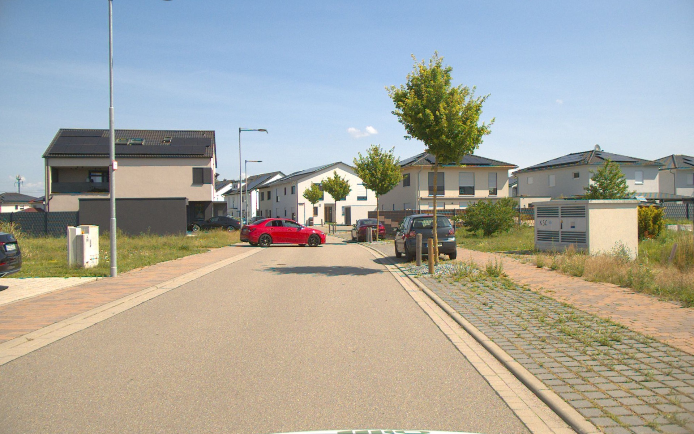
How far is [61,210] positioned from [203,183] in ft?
38.7

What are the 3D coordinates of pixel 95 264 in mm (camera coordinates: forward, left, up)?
(15518, 6842, -1280)

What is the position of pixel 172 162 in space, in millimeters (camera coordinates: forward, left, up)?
(50941, 15682, 4238)

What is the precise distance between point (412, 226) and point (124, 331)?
39.7 feet

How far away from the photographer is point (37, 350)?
6.53m

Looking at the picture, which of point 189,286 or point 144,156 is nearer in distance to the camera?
point 189,286

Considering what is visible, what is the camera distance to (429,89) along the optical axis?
15369mm

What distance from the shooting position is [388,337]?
7421mm

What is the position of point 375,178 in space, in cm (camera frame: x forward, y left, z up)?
(3445, -132, 194)

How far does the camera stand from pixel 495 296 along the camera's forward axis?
10454mm

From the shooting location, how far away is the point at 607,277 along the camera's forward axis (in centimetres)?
1201

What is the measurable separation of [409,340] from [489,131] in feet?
30.5

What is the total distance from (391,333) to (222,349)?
219 cm

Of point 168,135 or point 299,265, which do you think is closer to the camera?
point 299,265

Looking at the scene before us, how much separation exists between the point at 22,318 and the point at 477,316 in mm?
6548

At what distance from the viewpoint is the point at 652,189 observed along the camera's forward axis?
60522 millimetres

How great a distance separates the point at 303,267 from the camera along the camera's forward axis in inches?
674

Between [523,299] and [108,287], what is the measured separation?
26.4ft

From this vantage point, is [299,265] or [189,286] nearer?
[189,286]

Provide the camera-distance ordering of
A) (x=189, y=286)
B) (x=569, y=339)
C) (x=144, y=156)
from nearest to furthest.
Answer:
1. (x=569, y=339)
2. (x=189, y=286)
3. (x=144, y=156)

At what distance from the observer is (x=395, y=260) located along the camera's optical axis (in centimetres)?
1934

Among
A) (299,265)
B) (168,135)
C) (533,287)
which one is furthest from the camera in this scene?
(168,135)

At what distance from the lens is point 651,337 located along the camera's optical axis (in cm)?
680
